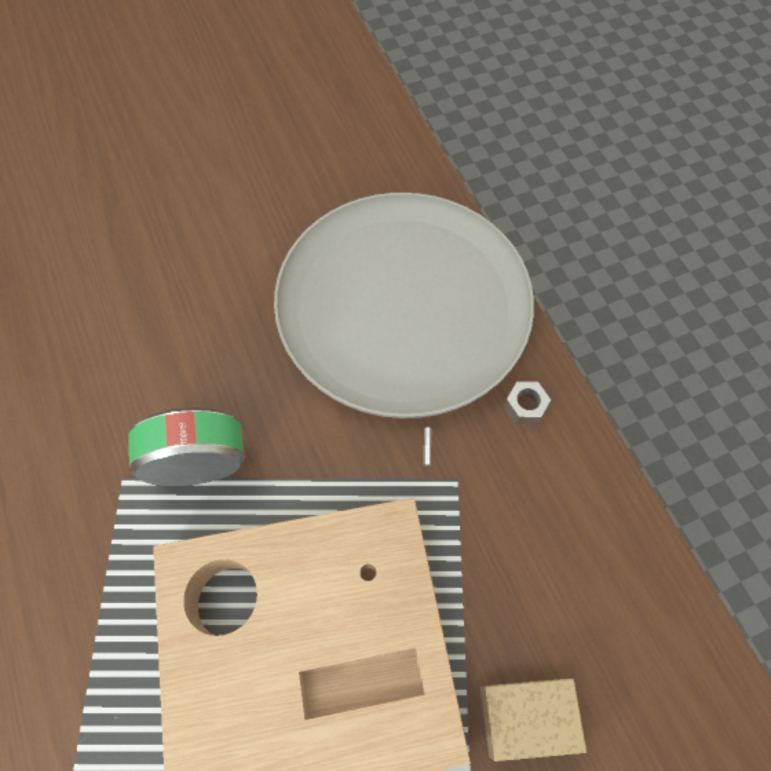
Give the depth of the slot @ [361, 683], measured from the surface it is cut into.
0.8 inches
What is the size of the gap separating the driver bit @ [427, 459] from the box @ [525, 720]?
6.7 inches
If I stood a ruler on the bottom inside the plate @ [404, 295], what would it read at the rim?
0.7 inches
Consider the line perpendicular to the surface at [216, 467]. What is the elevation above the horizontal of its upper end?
0°
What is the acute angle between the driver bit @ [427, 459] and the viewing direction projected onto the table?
1°
